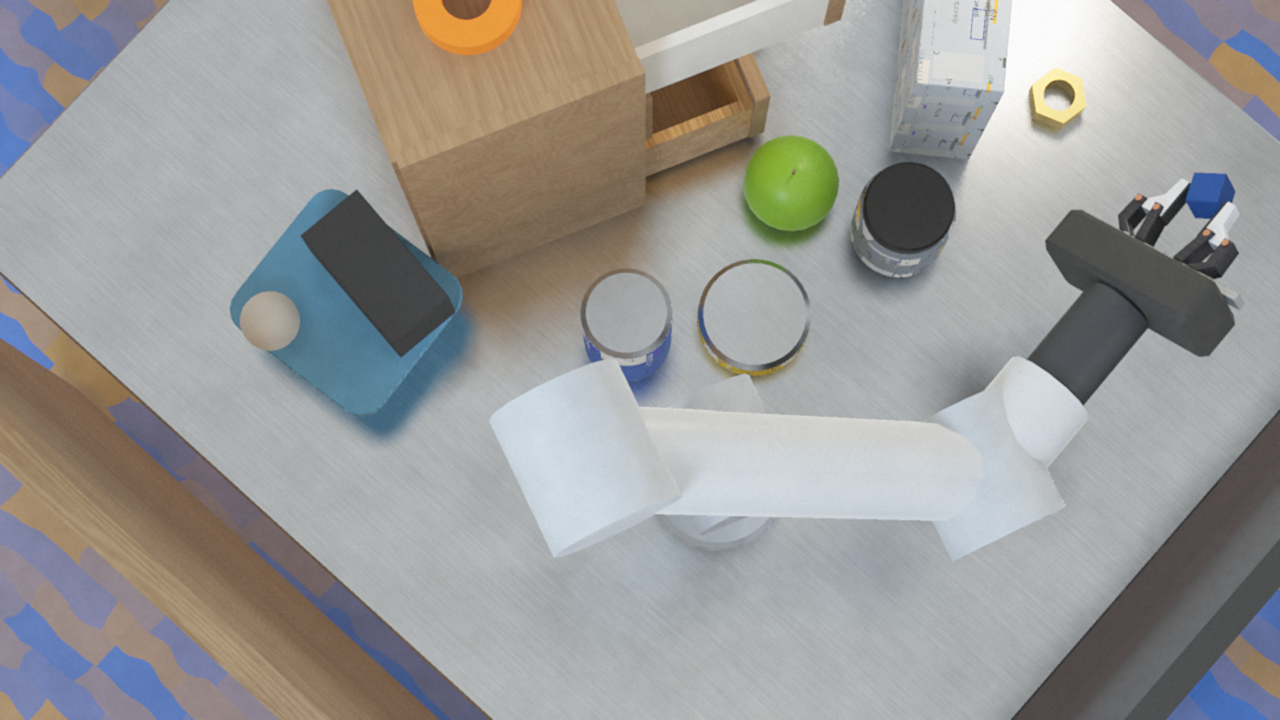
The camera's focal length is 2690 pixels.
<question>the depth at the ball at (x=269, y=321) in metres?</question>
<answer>Approx. 1.92 metres.</answer>
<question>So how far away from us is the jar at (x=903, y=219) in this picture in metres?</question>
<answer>Approx. 1.96 metres.</answer>
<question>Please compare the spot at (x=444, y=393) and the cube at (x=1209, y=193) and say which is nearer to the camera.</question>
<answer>The cube at (x=1209, y=193).</answer>
